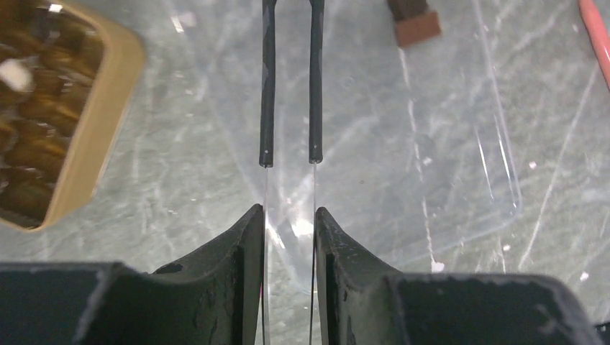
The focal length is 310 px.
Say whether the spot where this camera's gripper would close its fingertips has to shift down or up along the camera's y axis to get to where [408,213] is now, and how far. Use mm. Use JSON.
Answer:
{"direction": "down", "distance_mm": 23}

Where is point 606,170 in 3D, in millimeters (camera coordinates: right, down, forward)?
(317, -4, 323)

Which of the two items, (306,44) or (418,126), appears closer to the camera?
(306,44)

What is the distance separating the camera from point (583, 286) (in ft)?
1.180

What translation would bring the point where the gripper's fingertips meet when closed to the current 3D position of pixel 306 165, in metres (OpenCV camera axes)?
(0.009, -0.026, 0.158)

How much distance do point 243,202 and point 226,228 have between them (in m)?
0.034

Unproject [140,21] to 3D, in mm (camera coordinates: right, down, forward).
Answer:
(-142, -133, 267)

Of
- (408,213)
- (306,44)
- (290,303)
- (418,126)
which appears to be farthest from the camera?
(290,303)

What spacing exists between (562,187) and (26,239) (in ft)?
1.842

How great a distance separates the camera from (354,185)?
315 millimetres

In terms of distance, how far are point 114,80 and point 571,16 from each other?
40.1 cm

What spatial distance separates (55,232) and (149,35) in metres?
0.222

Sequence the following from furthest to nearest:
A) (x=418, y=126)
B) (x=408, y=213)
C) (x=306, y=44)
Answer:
(x=408, y=213) → (x=418, y=126) → (x=306, y=44)

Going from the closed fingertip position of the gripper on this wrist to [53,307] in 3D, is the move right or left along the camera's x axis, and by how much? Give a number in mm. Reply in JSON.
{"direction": "left", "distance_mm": 20}

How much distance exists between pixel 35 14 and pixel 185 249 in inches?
9.25

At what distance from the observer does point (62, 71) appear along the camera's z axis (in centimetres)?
24.7

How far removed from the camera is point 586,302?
0.366 meters

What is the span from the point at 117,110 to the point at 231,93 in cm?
10.1

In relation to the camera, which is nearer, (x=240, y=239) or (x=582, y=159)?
(x=240, y=239)

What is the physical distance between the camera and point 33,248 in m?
0.318

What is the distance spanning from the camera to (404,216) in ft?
1.071

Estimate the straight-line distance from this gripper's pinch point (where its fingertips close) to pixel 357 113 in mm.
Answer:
174

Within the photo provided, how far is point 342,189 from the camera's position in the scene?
0.315 meters

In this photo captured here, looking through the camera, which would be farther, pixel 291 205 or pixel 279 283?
pixel 279 283

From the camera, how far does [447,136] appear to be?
30.6 centimetres

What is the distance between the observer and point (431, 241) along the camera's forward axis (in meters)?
0.336

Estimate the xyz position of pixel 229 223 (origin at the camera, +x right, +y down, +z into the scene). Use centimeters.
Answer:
(-7.7, 5.0, 32.0)
